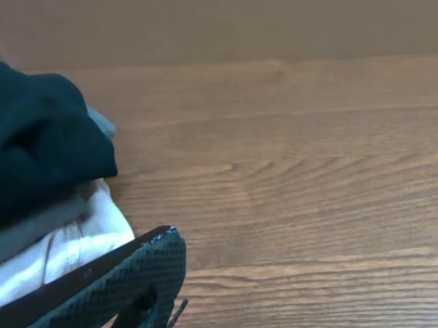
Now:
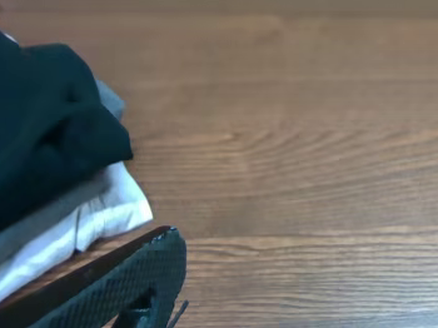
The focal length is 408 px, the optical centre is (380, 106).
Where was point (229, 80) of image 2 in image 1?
[230, 117]
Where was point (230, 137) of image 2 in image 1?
[229, 168]
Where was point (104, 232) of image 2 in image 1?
[78, 263]
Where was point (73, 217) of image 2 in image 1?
[43, 244]
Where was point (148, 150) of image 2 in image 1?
[139, 185]
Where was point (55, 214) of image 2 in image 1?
[23, 238]
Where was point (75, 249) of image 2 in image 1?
[42, 283]
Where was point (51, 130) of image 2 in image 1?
[25, 133]
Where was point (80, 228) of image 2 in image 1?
[51, 258]
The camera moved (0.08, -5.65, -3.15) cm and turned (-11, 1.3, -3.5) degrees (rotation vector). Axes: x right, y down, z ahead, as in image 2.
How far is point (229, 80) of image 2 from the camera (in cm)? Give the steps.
Match in image 1: (230, 117)
Lens distortion: small
Without the rotation = (230, 117) rotated by (11, -1.3, 3.5) degrees = (219, 28)
Disparity in y = 28 − 80 = -52 px
Pixels from centre = 28 − 106 = -78 px
Depth = (focal length × move down − pixels from centre × move ahead) / disparity = (408 × (-5.65) − (-78) × (-3.15)) / (-52) = (-2305.2 − 245.7) / (-52) = -2550.9 / (-52) = 49.1 cm
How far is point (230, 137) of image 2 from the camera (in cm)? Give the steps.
Match in image 1: (229, 168)
Lens distortion: small
Without the rotation = (229, 168) rotated by (11, -1.3, 3.5) degrees = (219, 80)
Disparity in y = 80 − 137 = -57 px
Pixels from centre = 80 − 106 = -26 px
Depth = (focal length × move down − pixels from centre × move ahead) / disparity = (408 × (-5.65) − (-26) × (-3.15)) / (-57) = (-2305.2 − 81.9) / (-57) = -2387.1 / (-57) = 41.9 cm
